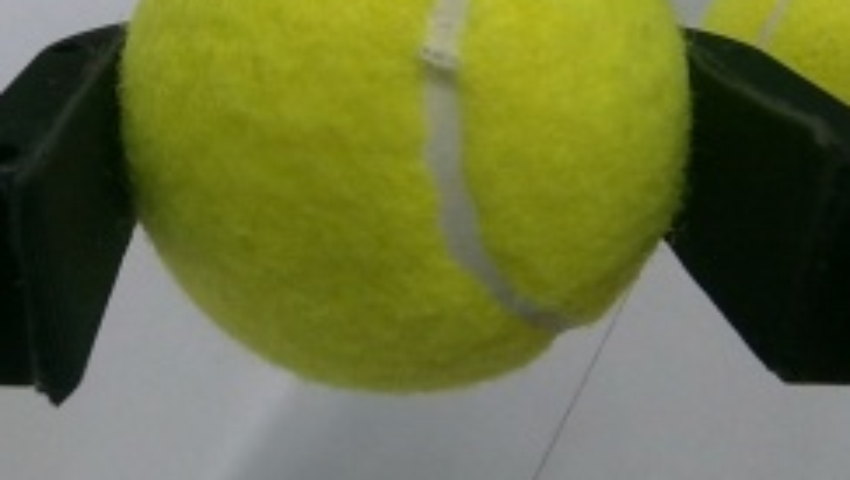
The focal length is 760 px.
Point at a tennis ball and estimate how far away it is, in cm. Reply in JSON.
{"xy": [407, 64], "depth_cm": 7.4}
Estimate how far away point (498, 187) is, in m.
0.08
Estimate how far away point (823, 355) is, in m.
0.08
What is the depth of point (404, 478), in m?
0.19
